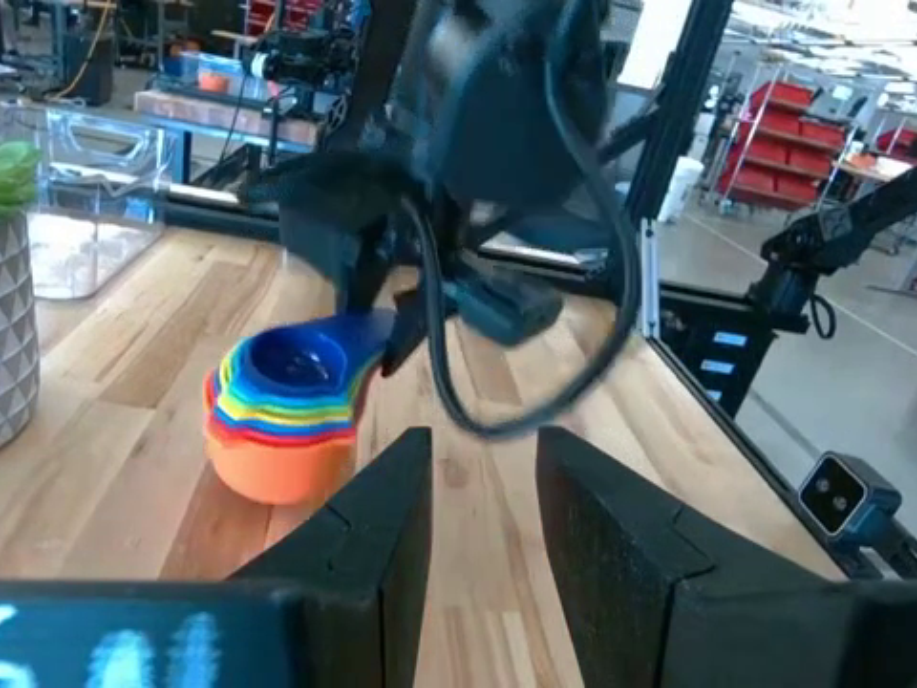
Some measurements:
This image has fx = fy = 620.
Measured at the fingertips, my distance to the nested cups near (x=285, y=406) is 20.6 centimetres.
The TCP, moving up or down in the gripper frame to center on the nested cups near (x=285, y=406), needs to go 7.2 centimetres down.
